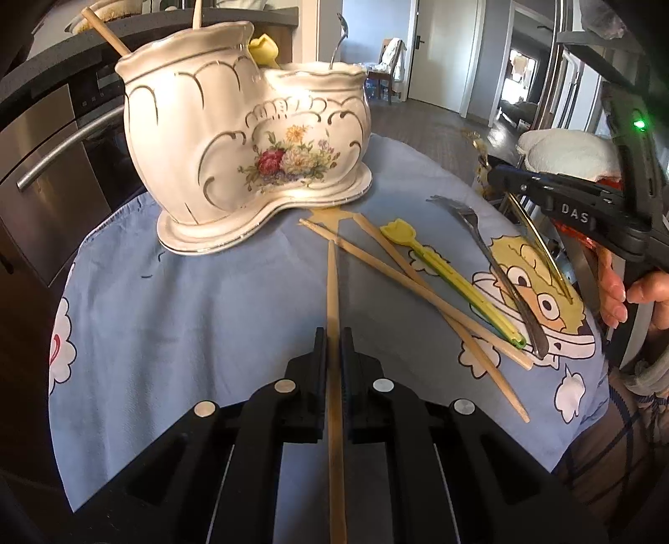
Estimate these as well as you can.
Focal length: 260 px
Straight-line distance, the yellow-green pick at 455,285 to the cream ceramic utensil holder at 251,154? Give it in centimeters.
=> 15.4 centimeters or so.
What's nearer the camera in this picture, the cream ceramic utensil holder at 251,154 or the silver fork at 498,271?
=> the cream ceramic utensil holder
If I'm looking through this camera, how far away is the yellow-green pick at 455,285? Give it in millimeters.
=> Roughly 162 millimeters from the viewpoint.
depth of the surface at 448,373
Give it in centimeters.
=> Roughly 12.7 centimeters.
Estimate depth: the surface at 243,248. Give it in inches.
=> The surface at 243,248 sits about 7.1 inches away.
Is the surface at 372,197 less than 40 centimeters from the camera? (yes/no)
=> yes
